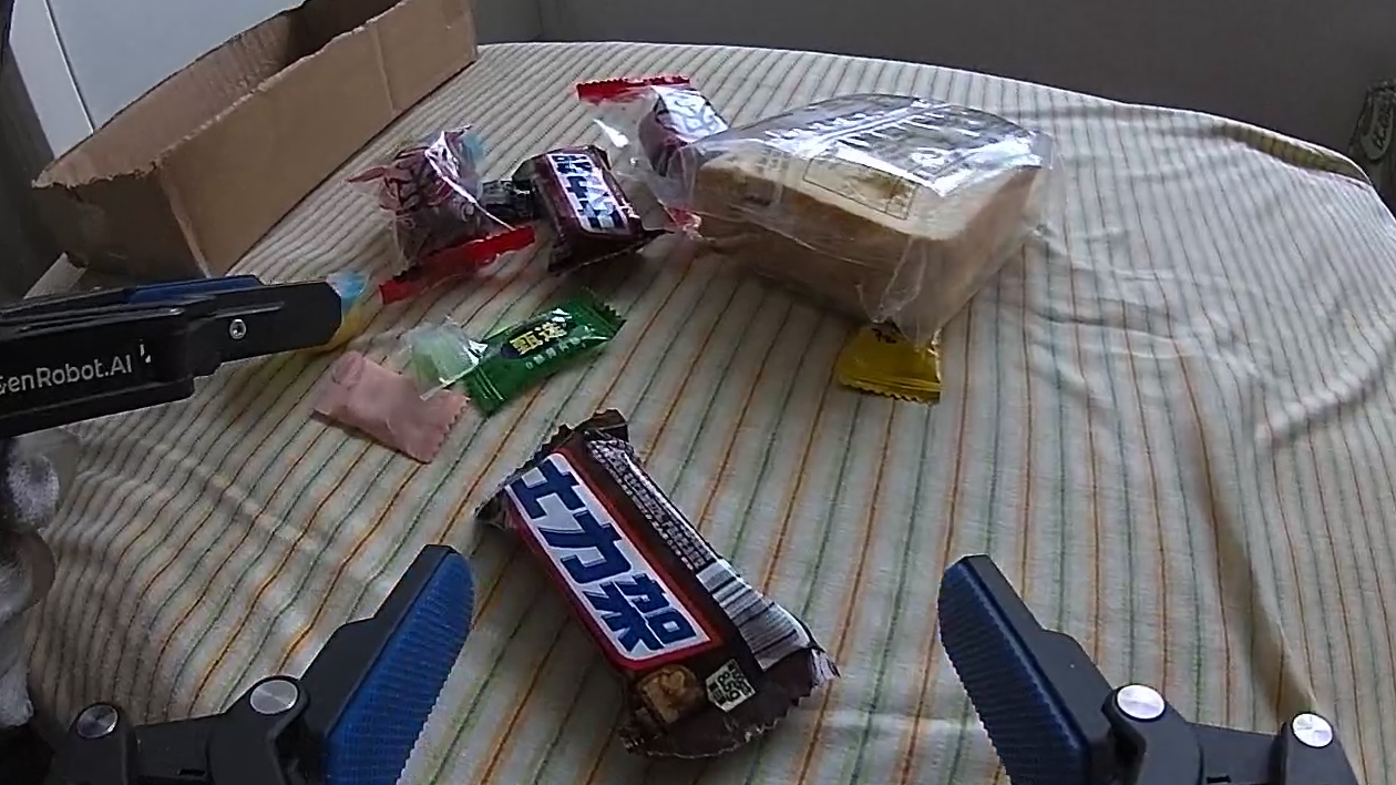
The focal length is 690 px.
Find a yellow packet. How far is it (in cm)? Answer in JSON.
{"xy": [876, 363], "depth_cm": 18.3}
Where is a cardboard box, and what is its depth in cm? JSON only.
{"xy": [170, 193], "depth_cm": 20.2}
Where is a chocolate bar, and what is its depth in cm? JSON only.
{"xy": [710, 663], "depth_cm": 11.7}
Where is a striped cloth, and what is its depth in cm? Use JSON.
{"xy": [1222, 428], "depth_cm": 15.5}
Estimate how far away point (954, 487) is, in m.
0.154
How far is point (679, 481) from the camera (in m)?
0.161
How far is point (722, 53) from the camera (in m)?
0.362
